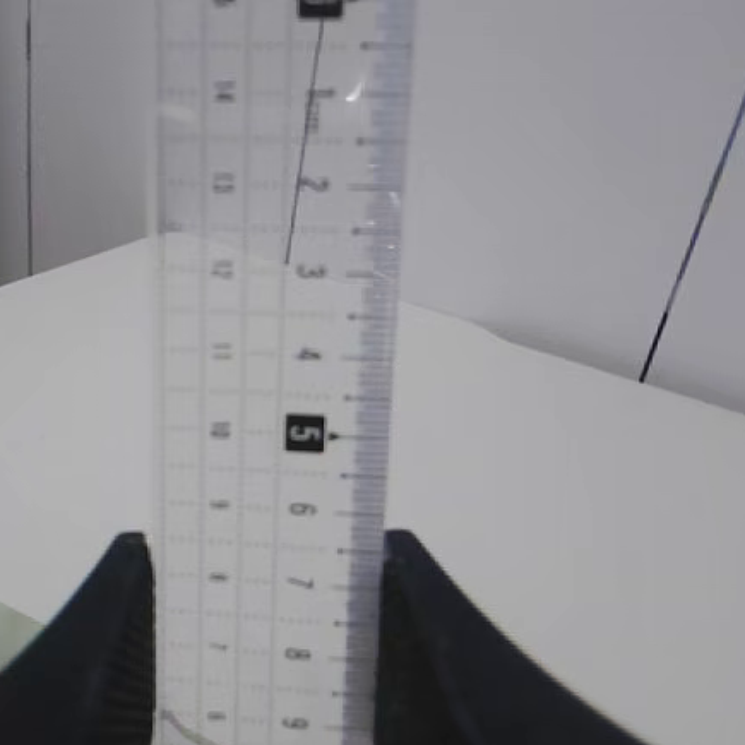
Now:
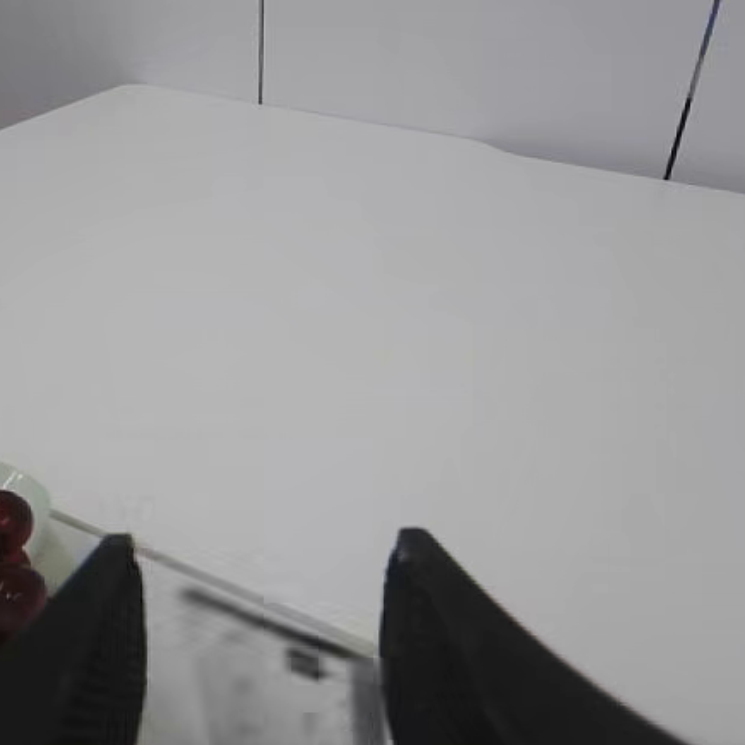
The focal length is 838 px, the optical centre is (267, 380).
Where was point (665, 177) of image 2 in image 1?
[641, 378]
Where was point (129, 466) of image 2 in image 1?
hidden
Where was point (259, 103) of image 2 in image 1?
[286, 264]
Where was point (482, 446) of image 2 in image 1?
hidden
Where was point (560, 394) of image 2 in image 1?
[525, 592]
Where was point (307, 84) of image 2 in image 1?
[331, 253]
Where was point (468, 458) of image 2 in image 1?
hidden
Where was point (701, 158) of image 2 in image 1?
[674, 364]
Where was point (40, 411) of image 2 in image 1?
[74, 562]
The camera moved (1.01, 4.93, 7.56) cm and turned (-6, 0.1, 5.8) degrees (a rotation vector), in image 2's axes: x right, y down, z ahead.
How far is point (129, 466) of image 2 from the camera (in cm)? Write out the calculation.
In image 1: hidden, so can't triangulate
Depth by eye ≈ 38.8 cm
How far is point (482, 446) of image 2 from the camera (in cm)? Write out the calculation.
In image 1: hidden, so can't triangulate
Depth by eye ≈ 40.1 cm
